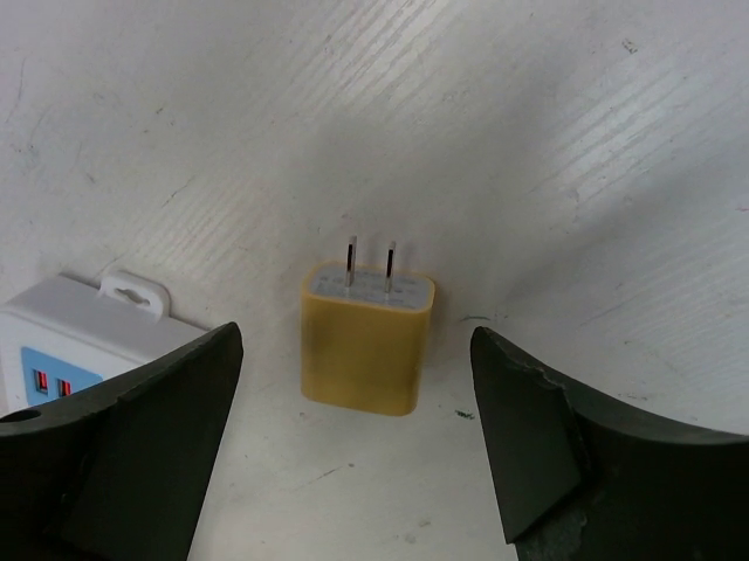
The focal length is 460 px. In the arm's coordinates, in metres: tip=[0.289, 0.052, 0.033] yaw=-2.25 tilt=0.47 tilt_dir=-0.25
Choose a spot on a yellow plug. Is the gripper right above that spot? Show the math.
Yellow plug: at (365, 316)
Where the gripper would land: (355, 338)
Offset right in the picture ~ 0.005 m
Offset up in the picture ~ 0.012 m
Picture right, in the arm's axes = (cos(yaw), sin(yaw)) = (cos(-2.25), sin(-2.25)) = (-0.628, -0.778)
Picture up, in the arm's axes = (-sin(yaw), cos(yaw)) = (0.778, -0.628)
Move = offset right * picture right + offset up * picture up = 0.005 * (-0.628, -0.778) + 0.012 * (0.778, -0.628) = (0.006, -0.011) m
Target = tip + move = (0.289, 0.052) + (0.006, -0.011) = (0.295, 0.041) m
Distance to move = sqrt(0.006**2 + (-0.011)**2) = 0.013 m
Lined up (within 0.02 m)? 0.013 < 0.02, so yes
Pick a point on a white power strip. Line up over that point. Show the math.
White power strip: at (71, 336)
Where the gripper would land: (355, 338)
Offset right in the picture ~ -0.104 m
Offset up in the picture ~ -0.008 m
Picture right, in the arm's axes = (cos(yaw), sin(yaw)) = (cos(-2.25), sin(-2.25)) = (-0.628, -0.778)
Picture up, in the arm's axes = (-sin(yaw), cos(yaw)) = (0.778, -0.628)
Move = offset right * picture right + offset up * picture up = -0.104 * (-0.628, -0.778) + (-0.008) * (0.778, -0.628) = (0.059, 0.086) m
Target = tip + move = (0.289, 0.052) + (0.059, 0.086) = (0.348, 0.138) m
Distance to move = sqrt(0.059**2 + 0.086**2) = 0.104 m
Lined up before moving (within 0.02 m)? 0.104 >= 0.02, so no
